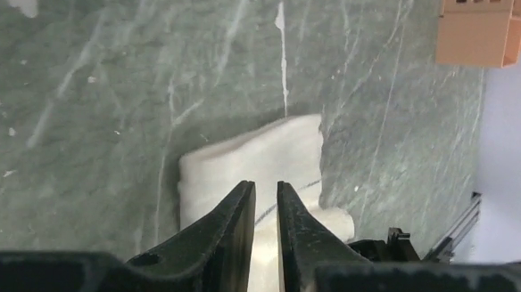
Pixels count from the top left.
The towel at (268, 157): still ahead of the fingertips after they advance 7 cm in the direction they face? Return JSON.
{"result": true}

